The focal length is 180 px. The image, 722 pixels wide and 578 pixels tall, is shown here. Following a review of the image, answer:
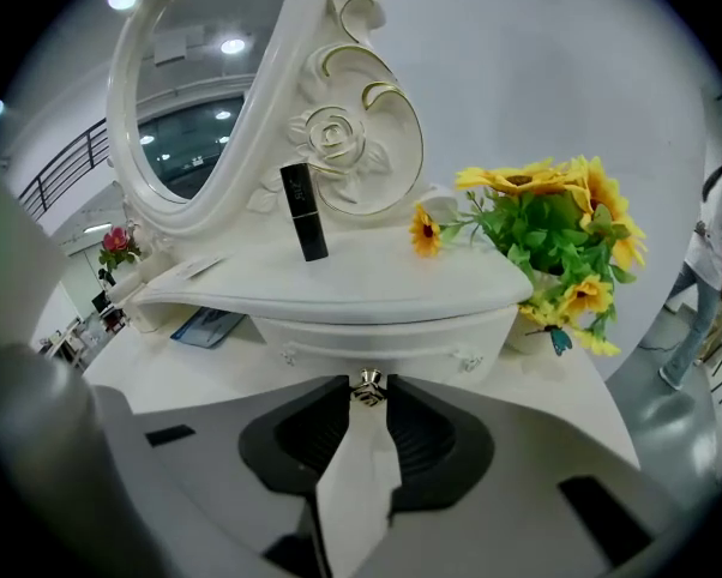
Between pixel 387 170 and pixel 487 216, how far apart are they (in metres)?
0.102

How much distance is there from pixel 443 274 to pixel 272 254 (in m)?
0.164

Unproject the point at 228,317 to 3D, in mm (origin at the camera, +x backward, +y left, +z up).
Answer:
(-255, 214, -45)

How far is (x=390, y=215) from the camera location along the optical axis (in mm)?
180

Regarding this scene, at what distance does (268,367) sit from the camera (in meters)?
0.179

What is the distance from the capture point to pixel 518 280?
0.081 meters

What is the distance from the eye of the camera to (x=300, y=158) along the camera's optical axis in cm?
16.2

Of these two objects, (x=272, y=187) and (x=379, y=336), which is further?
(x=272, y=187)

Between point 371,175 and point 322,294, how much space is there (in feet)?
0.422

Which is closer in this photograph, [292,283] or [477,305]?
[477,305]

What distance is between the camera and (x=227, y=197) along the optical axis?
0.189 m

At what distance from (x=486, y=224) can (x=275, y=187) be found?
0.216 m

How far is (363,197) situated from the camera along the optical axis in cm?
17.4

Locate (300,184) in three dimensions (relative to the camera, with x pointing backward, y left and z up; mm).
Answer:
(-114, 43, 73)

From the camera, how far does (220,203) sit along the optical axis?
0.194 metres

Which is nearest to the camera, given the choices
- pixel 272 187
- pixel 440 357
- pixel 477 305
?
pixel 477 305

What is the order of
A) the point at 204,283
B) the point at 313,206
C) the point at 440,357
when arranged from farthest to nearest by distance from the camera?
the point at 204,283 > the point at 313,206 > the point at 440,357

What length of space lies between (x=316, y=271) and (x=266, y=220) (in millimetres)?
143

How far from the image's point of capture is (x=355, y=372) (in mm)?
109

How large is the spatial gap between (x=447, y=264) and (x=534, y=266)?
6.3 centimetres

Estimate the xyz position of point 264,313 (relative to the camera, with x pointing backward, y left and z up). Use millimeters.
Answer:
(-111, 63, -16)

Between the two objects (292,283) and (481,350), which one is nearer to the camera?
(481,350)

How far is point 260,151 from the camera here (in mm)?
157
